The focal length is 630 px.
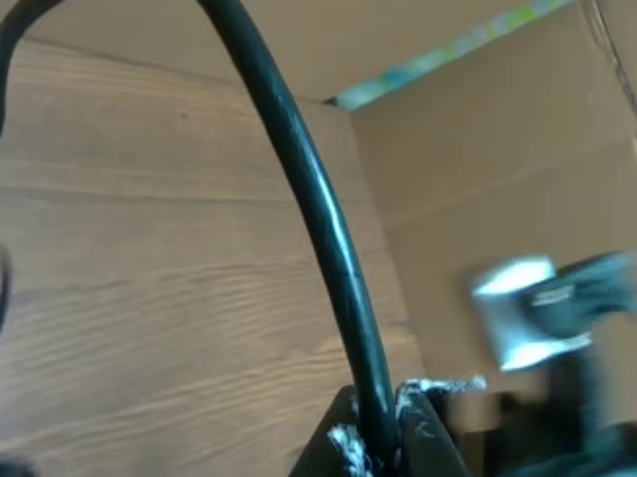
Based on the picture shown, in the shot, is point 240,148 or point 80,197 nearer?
point 80,197

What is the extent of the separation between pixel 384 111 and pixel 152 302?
559 mm

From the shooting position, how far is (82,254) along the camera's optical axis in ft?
2.102

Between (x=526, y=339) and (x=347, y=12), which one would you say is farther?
(x=347, y=12)

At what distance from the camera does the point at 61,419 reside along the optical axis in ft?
1.904

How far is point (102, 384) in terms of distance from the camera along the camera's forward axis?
2.026 ft

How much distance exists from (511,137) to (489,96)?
74 mm

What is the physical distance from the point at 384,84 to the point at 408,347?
1.424 ft

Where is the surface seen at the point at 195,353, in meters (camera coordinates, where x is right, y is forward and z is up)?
(-0.129, 0.707, -0.122)

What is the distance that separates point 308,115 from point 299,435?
0.487m

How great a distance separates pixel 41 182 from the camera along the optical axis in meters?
0.632

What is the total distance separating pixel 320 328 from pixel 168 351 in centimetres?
24.9

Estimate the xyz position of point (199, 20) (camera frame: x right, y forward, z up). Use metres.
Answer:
(-0.131, 0.712, 0.245)

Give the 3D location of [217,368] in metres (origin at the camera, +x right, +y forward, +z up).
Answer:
(-0.108, 0.722, -0.142)

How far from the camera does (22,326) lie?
579mm

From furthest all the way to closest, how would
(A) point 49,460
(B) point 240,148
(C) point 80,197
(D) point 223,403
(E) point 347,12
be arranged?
1. (B) point 240,148
2. (E) point 347,12
3. (D) point 223,403
4. (C) point 80,197
5. (A) point 49,460

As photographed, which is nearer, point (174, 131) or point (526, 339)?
point (526, 339)

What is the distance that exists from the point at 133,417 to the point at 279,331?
8.96 inches

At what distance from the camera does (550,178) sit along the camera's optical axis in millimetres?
903

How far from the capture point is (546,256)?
35.94 inches

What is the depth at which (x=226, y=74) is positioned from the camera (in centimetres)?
86.0

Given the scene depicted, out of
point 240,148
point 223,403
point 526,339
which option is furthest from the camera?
point 240,148

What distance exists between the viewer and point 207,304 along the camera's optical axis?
73.9cm
